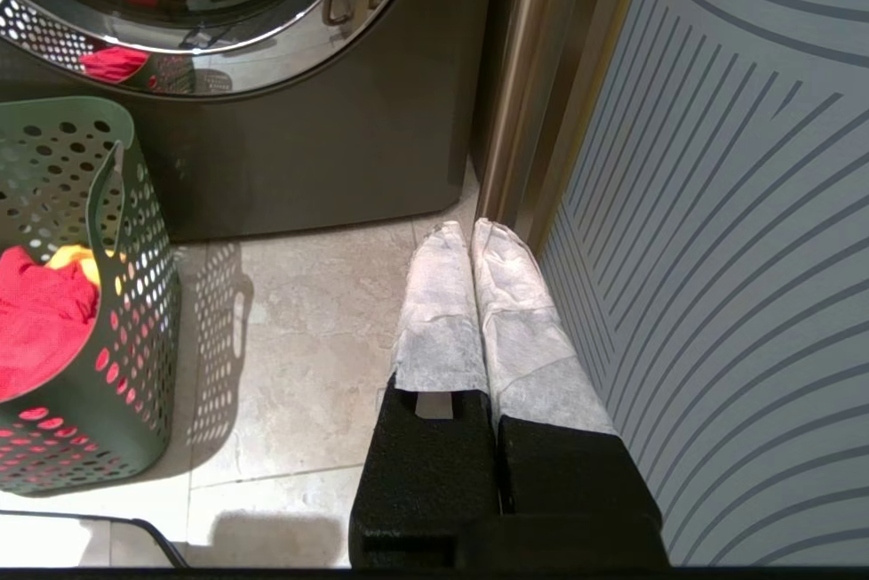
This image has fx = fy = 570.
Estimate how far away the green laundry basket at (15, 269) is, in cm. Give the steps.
True size ≈ 43.5 cm
Edges: (15, 102), (15, 492)
Size in pixels = 492 − 102 = 390 px
Depth = focal length × true size / size in pixels = 570 × 43.5 / 390 = 63.6 cm
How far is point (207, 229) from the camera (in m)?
0.870
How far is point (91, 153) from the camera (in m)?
0.703
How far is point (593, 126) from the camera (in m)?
0.346
